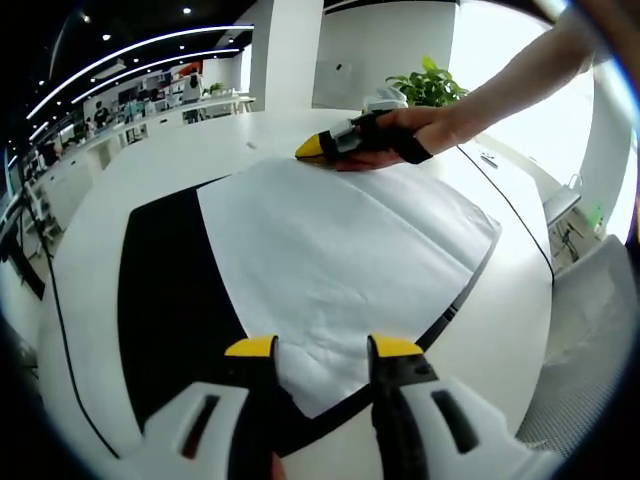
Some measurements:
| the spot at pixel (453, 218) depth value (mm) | 239 |
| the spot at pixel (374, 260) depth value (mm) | 178 |
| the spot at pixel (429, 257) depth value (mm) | 183 |
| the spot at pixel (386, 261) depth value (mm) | 177 |
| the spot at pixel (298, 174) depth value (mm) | 288 |
